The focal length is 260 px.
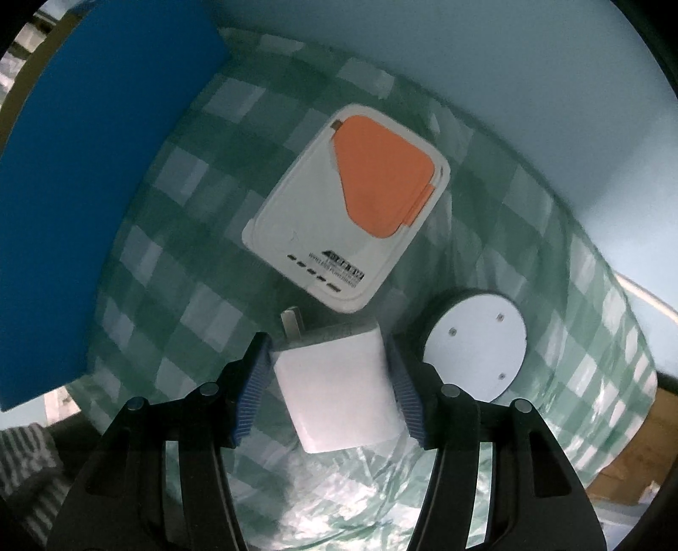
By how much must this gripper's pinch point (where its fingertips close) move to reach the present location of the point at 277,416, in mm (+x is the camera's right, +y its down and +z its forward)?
(-32, 51, 19)

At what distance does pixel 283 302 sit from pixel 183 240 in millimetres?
76

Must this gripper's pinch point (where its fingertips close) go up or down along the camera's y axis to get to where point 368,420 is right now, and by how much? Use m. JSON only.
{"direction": "down", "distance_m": 0.028}

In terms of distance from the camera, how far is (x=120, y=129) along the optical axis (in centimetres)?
10.6

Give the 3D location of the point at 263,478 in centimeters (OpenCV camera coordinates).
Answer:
(-4.7, 15.1, 15.3)

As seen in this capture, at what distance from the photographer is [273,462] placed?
15.1cm

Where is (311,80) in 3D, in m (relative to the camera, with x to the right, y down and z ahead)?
(-0.010, -0.125, 0.137)

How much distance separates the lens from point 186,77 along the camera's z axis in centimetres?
12.2

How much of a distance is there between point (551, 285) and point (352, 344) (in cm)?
14.0

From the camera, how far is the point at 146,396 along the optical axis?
0.520 ft

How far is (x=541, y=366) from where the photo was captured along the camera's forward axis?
13.1 centimetres

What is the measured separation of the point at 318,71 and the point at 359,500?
0.30 meters

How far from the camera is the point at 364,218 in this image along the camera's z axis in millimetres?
111

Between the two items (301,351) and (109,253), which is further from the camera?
(109,253)

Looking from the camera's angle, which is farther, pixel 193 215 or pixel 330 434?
pixel 193 215

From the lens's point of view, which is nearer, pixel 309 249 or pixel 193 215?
pixel 309 249

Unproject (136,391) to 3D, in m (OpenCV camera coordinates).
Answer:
(-0.153, 0.093, 0.159)

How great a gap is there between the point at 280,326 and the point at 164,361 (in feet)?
0.31

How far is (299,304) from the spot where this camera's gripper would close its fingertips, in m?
0.03

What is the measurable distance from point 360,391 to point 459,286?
0.08 m

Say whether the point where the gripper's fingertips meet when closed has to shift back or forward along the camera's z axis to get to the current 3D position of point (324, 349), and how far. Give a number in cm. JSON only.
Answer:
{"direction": "back", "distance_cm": 2.3}

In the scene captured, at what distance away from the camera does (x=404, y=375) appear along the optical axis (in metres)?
0.09

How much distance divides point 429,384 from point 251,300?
10.5cm

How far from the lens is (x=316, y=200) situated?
4.41 inches

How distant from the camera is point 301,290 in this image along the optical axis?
0.14 meters
